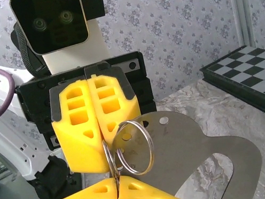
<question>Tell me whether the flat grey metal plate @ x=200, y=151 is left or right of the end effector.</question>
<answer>right</answer>
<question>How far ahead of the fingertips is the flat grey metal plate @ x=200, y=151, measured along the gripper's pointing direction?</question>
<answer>3.5 cm</answer>
